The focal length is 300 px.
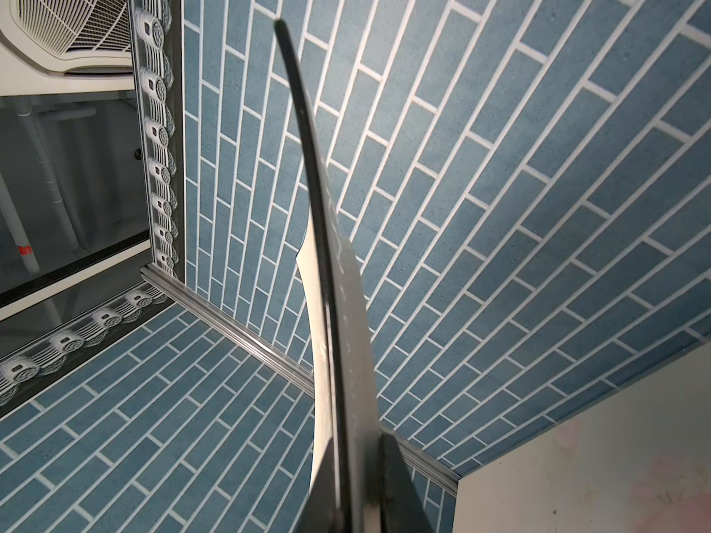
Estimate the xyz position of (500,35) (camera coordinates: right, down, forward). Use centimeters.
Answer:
(15.9, -23.6, 33.8)

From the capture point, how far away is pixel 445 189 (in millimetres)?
434

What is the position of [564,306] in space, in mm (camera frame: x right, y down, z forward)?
(308, 56, 438)

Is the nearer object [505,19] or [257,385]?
[505,19]

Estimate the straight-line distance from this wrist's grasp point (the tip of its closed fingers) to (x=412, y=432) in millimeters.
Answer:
710

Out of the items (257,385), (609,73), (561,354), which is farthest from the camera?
(257,385)

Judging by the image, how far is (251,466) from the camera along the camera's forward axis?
60.5cm

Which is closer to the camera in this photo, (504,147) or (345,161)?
(504,147)

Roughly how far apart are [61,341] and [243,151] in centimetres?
55.9

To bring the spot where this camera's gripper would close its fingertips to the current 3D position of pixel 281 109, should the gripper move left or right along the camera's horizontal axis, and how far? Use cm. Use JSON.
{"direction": "left", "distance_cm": 11.3}

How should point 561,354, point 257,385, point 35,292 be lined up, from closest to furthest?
point 561,354 → point 257,385 → point 35,292

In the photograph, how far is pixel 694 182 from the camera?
32.5cm

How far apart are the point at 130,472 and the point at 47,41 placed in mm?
1656

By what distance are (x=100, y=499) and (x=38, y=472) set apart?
10.9cm

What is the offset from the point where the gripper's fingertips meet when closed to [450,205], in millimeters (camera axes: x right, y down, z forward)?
(140, -137, 349)

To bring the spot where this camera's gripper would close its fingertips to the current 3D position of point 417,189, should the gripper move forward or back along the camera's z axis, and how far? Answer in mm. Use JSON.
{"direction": "forward", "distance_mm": 358}

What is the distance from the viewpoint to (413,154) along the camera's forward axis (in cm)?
43.0

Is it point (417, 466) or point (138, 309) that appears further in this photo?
point (138, 309)

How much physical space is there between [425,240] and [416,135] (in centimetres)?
14.7

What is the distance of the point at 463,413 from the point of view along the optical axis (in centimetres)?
61.8

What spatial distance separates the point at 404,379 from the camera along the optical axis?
2.118 feet

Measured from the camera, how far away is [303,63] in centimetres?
43.3

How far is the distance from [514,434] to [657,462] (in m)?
0.272

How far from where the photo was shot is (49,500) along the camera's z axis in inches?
18.71

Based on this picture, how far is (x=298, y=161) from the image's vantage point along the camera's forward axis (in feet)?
1.660

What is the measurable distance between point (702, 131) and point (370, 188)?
1.215 ft

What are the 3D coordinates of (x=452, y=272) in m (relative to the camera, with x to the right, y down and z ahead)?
(0.159, 0.011, 0.489)
